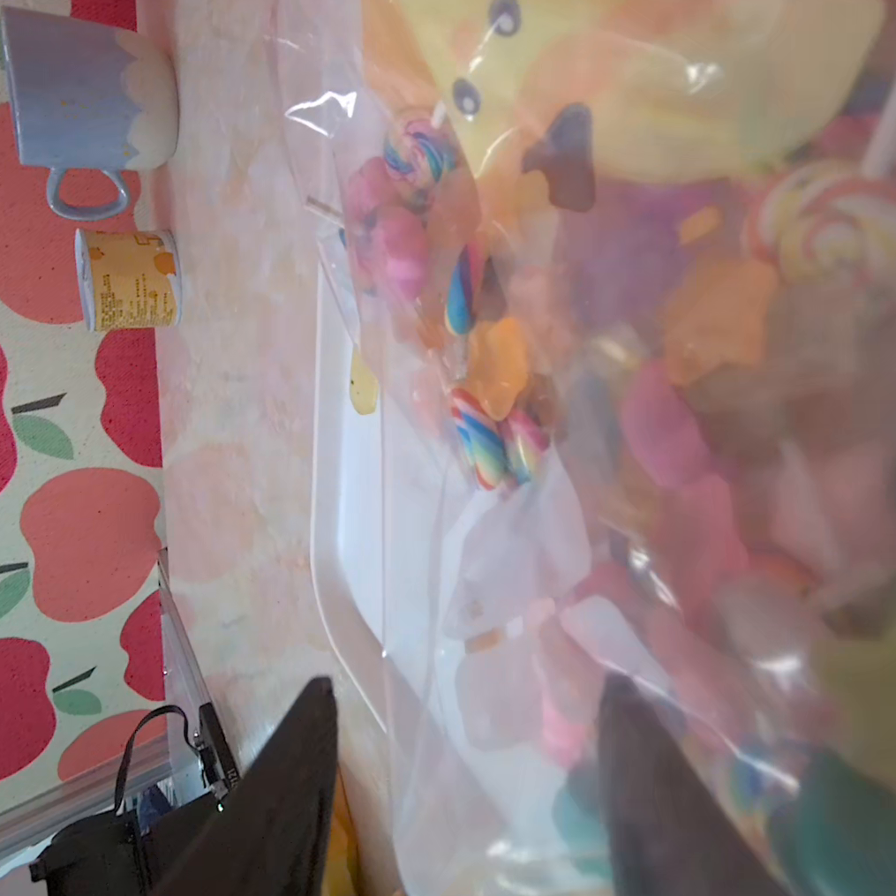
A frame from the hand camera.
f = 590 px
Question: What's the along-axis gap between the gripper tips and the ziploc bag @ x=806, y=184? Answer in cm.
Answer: 2.3 cm more.

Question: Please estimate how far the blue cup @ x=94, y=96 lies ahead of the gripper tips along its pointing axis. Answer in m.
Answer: That'd be 0.349 m.

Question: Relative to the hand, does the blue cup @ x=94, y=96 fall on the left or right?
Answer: Hmm, left.

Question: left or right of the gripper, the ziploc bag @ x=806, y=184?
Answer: Confirmed: right.

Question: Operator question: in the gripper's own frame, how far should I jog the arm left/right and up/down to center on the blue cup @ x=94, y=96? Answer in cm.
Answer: The in-plane displacement from the gripper axis to the blue cup @ x=94, y=96 amounts to 23.8 cm to the left and 6.7 cm up.

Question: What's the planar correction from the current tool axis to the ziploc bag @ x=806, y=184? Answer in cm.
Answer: Move the gripper 4.7 cm to the right and 7.3 cm up.

